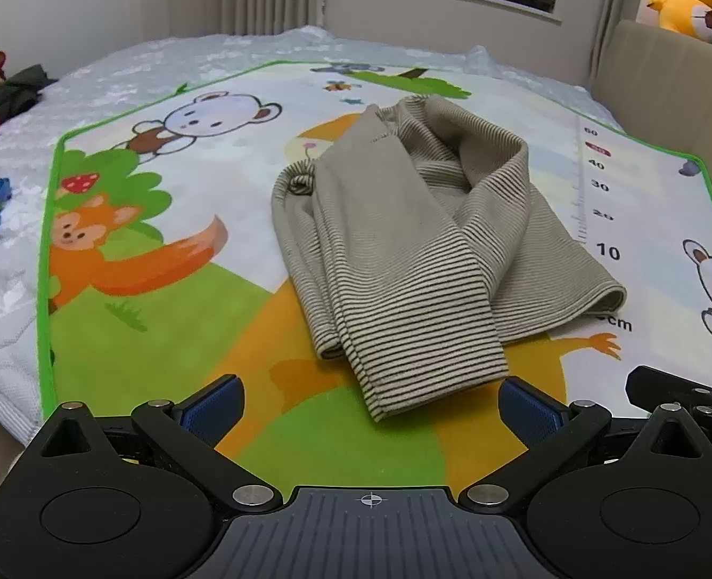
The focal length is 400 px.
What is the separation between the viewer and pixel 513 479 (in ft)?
0.21

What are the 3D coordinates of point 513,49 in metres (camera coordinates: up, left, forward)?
(1.335, -0.870, 1.811)

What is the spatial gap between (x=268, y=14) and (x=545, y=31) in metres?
1.57

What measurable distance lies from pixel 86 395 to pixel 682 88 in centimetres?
112.5

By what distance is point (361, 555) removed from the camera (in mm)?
48

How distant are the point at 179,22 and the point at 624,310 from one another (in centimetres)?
233.3

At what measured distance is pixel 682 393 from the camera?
0.11 m

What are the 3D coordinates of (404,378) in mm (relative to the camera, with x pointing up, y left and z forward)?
(-49, -27, 215)

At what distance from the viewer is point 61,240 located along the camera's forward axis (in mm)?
325

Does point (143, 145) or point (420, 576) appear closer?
point (420, 576)

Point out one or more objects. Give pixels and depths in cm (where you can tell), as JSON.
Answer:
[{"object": "cartoon play mat", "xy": [145, 271], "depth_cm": 30.7}, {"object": "beige headboard", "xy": [699, 90]}]

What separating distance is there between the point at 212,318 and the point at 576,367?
0.27 m

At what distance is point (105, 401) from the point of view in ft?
0.71

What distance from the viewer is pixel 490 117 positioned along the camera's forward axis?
2.112 ft

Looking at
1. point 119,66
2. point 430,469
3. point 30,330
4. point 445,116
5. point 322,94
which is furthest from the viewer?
point 119,66

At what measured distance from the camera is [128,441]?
8.1 centimetres

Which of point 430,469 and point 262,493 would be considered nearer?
point 262,493

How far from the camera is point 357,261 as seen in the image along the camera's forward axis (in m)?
0.28
